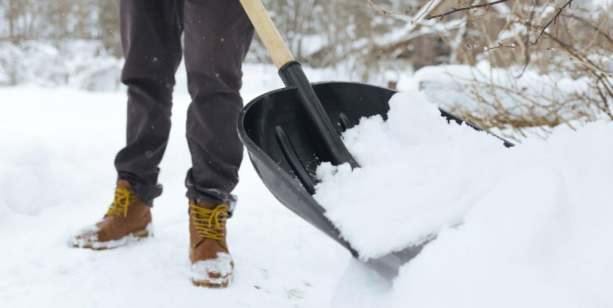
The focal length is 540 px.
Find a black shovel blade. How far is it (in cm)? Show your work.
Location: (300, 148)
Endpoints: (275, 91), (390, 277)
Size in pixels = sqrt((390 - 275)**2 + (277 - 91)**2) = 219 px
Physical size ~ 46.5 cm
Distance from the camera = focal length * physical size / size in pixels = 540 * 46.5 / 219 = 114.7 cm
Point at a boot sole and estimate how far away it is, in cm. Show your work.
Location: (119, 241)
Endpoints: (73, 246), (152, 232)
Size in pixels = sqrt((152 - 73)**2 + (246 - 232)**2) = 80 px
Physical size ~ 23.2 cm
Distance from the camera = focal length * physical size / size in pixels = 540 * 23.2 / 80 = 156.6 cm
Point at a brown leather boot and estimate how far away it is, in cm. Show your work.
Location: (209, 244)
Endpoints: (205, 201), (213, 287)
Size in pixels = sqrt((213 - 205)**2 + (287 - 201)**2) = 86 px
Physical size ~ 22.4 cm
Distance from the camera = focal length * physical size / size in pixels = 540 * 22.4 / 86 = 140.7 cm
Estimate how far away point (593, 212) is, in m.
0.867
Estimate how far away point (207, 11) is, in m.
1.385
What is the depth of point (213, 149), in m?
1.434
